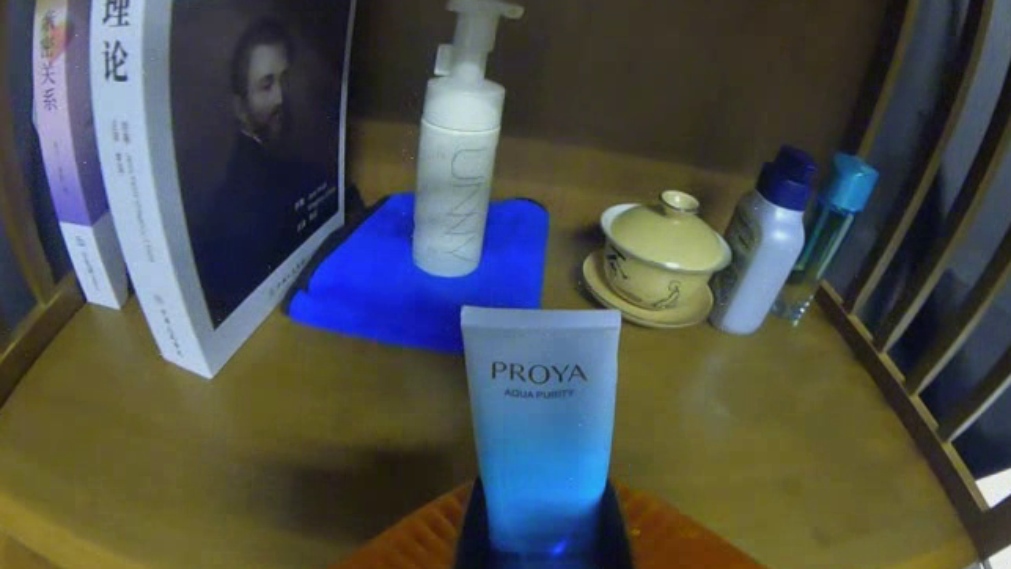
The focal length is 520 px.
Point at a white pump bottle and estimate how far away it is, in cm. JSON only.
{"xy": [459, 150], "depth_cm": 25.2}
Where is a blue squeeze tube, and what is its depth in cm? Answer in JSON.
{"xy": [543, 439], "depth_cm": 11.8}
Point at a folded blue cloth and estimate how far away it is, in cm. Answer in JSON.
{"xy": [409, 288], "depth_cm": 27.2}
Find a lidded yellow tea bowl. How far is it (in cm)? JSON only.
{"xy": [664, 260], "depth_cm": 27.6}
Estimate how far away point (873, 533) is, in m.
0.186
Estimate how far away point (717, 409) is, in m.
0.258
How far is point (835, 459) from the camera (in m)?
0.231
